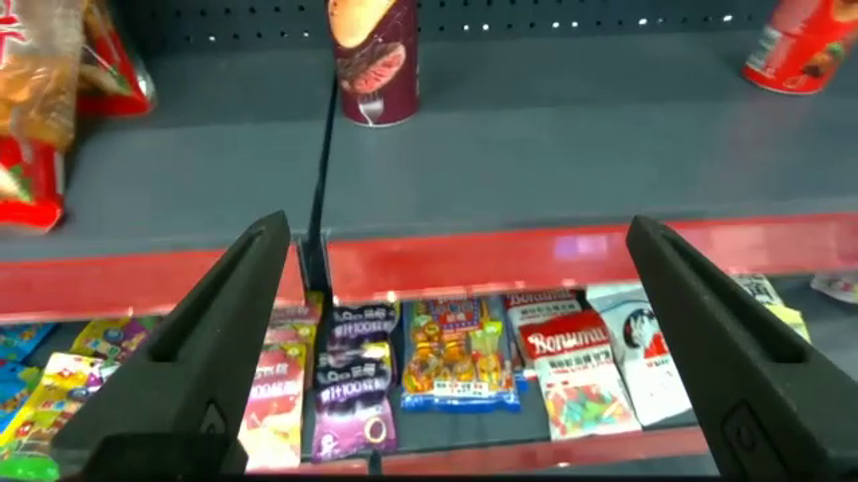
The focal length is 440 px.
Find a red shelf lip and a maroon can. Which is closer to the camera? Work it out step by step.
Red shelf lip: pixel (536, 255), depth ≈ 27.7 cm
Maroon can: pixel (378, 59), depth ≈ 31.9 cm
Depths: 27.7 < 31.9
Closer: red shelf lip
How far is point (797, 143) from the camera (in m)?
0.34
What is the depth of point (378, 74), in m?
0.33
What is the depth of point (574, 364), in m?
0.61
